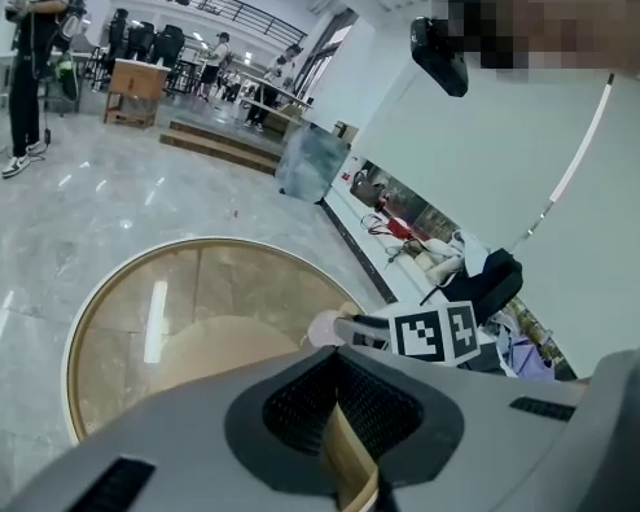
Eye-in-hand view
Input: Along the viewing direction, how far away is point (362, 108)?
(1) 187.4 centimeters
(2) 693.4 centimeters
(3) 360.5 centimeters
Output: 1
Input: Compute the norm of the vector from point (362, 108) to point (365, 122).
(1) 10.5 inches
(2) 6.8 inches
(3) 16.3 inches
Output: 1
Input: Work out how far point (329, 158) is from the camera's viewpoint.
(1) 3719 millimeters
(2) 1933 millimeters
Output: 2
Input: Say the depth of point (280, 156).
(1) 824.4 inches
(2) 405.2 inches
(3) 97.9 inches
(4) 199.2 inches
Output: 3
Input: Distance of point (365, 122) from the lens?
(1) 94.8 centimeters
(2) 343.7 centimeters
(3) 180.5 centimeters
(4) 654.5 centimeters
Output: 3
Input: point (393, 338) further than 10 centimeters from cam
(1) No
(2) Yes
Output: 2
